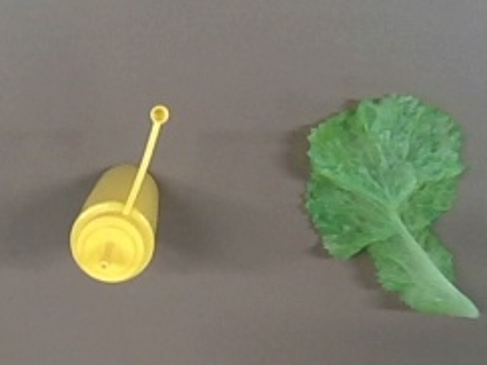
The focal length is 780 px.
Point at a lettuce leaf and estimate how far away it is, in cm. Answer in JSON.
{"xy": [389, 197], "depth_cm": 54.2}
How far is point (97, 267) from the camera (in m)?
0.429
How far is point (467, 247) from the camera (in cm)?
57.3
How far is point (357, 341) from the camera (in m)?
0.595
